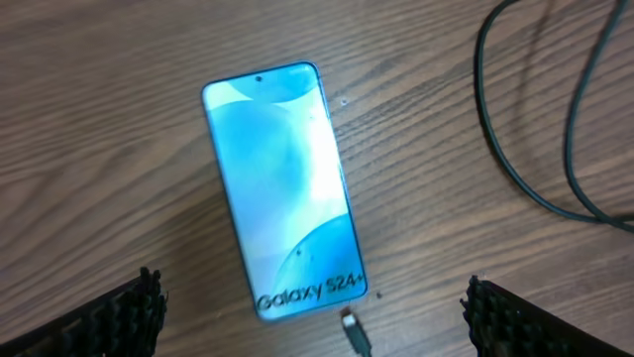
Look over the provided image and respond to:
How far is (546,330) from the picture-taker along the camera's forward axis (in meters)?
0.065

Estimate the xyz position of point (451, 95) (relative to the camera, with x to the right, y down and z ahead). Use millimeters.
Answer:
(92, -57, 221)

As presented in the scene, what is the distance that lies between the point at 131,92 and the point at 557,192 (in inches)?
11.82

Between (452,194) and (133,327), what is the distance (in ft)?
0.662

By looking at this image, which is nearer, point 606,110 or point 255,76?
point 255,76

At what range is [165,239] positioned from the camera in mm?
208

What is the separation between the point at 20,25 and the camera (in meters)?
0.197

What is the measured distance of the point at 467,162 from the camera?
22.4cm

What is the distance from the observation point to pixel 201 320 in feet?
0.694

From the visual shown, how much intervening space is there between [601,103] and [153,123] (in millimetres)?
313

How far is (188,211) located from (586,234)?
28.3 cm

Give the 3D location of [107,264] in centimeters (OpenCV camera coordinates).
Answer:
(-13.5, 5.5, 20.5)

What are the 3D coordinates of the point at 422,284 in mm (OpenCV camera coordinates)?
(73, 73, 224)

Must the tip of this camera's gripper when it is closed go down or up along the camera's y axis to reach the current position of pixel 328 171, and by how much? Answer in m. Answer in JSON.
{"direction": "up", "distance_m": 0.039}

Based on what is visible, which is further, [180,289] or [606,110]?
[606,110]

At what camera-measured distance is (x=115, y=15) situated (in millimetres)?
201

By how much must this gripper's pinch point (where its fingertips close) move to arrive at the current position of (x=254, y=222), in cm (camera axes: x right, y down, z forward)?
(-3.9, -0.6, 10.8)

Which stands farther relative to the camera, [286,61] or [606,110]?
[606,110]

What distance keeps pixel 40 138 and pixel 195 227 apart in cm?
11.1

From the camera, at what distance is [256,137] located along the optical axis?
202 mm

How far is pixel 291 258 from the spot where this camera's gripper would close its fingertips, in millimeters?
114

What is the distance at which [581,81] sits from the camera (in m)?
0.229

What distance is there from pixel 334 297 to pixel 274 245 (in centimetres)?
5.2

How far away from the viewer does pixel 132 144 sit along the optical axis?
0.204 meters

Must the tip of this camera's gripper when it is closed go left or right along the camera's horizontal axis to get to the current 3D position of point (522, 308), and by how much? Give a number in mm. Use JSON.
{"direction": "right", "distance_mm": 48}
